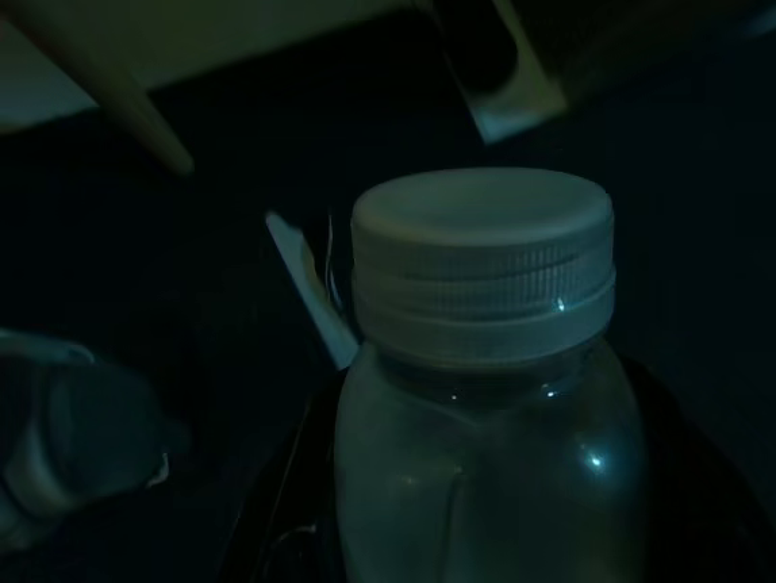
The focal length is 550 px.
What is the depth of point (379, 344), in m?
0.070
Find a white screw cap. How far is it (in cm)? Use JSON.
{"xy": [480, 267], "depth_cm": 6.2}
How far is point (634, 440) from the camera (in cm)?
7.2
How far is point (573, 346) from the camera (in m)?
0.068
